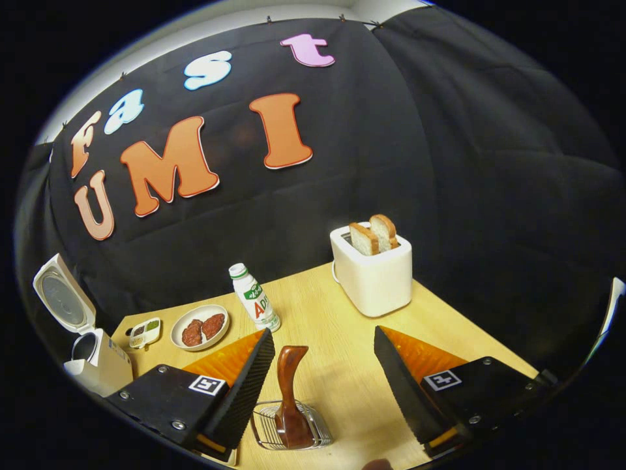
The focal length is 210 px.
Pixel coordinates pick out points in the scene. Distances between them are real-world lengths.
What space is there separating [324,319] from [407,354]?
0.365 m

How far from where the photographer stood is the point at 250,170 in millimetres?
617

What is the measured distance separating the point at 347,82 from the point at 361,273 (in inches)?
28.79

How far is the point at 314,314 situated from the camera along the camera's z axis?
1.502 ft

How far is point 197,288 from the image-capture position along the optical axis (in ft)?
2.349

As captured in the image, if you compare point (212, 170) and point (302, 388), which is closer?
point (302, 388)

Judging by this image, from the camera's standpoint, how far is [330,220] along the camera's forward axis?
722mm

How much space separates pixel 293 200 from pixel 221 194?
0.243 m

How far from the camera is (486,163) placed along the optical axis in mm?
457

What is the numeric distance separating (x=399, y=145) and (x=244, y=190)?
0.580m

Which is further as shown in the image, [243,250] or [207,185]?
[243,250]

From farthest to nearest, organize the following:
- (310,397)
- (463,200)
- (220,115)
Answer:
(463,200), (220,115), (310,397)

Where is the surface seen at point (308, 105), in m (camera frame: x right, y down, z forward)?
(-0.018, -0.490, 0.572)

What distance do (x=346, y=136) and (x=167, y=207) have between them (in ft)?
2.224

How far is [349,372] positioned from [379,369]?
0.166ft

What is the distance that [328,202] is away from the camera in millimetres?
698

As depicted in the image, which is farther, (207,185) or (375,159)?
(375,159)

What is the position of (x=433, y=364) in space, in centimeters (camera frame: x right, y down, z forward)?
(6.3, 7.7, 7.5)

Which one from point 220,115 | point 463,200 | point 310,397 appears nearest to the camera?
point 310,397

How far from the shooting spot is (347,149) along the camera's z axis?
0.645 meters

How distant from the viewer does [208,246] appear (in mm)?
673

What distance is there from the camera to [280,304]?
530mm

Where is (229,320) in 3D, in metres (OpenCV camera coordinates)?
(-0.224, 0.256, 0.479)
